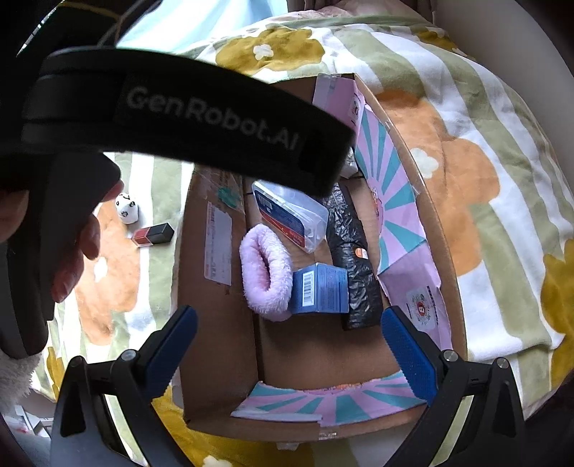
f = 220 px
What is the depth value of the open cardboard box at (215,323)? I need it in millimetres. 147
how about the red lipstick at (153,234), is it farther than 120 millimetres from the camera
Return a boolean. true
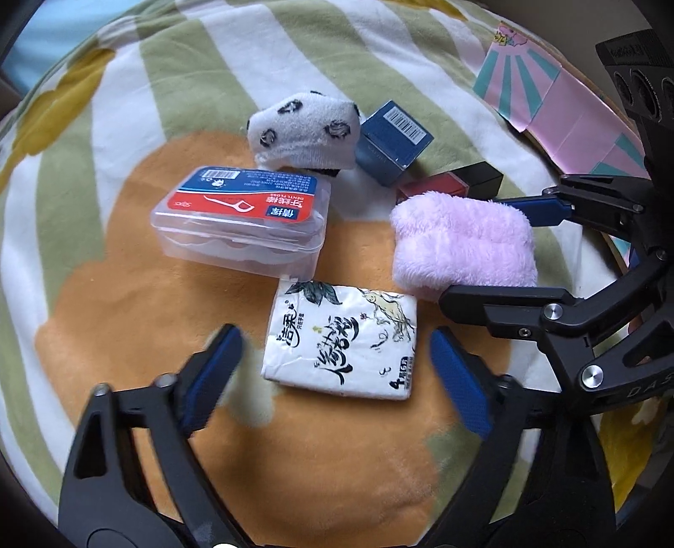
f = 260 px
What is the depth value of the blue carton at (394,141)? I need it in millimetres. 138
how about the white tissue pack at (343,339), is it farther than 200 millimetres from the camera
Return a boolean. false
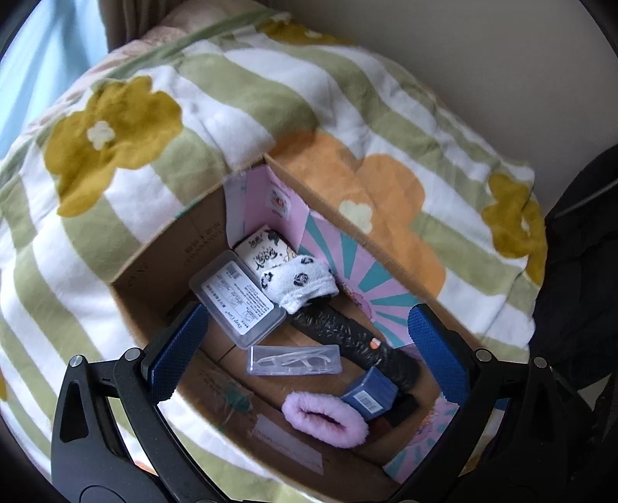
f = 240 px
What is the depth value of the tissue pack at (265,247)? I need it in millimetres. 241
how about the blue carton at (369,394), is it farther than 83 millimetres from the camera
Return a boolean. true
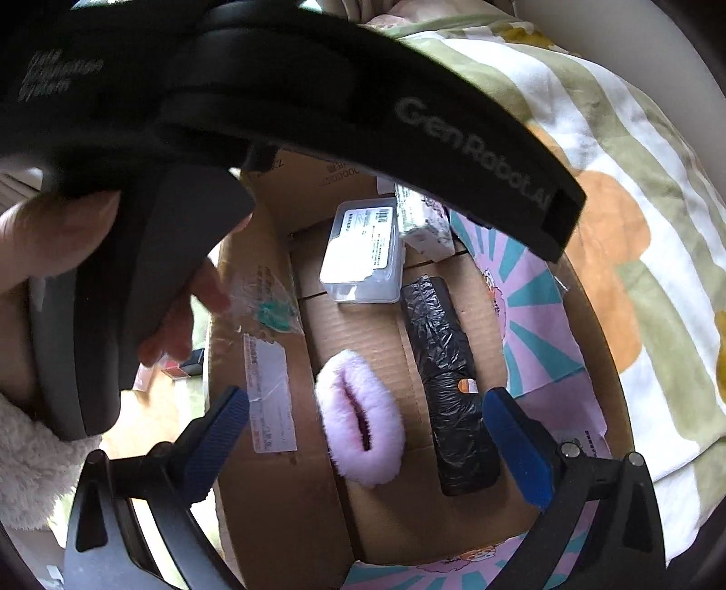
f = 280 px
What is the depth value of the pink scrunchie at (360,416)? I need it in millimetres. 150
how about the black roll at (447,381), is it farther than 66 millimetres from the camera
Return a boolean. true
